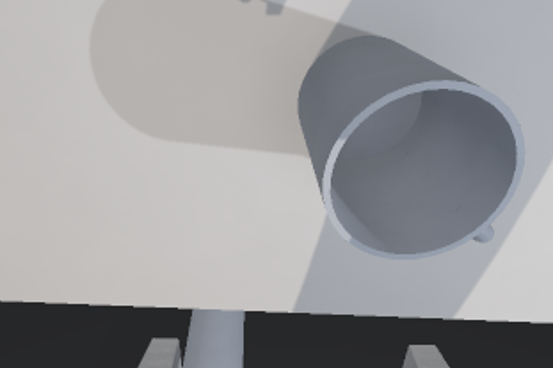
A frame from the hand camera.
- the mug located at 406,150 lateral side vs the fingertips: Right
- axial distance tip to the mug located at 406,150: 161 mm
